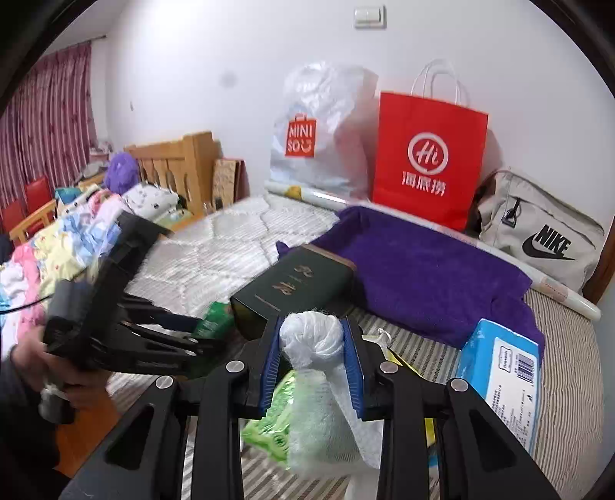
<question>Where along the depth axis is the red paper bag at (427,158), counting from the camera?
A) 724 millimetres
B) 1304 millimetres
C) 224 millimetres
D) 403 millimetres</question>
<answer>D)</answer>
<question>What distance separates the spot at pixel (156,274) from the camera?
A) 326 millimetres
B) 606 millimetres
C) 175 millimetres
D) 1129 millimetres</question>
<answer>A)</answer>
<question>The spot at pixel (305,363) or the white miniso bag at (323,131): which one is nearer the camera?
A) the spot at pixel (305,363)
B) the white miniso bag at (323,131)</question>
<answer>A)</answer>
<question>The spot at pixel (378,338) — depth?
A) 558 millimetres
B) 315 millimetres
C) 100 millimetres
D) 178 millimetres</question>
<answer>D)</answer>
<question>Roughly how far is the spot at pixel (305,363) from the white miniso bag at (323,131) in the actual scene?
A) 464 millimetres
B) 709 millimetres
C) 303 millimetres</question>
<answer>A)</answer>
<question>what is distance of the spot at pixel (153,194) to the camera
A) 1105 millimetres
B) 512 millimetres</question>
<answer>A)</answer>
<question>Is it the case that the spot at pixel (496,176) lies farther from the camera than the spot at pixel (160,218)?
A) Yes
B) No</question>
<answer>B)</answer>
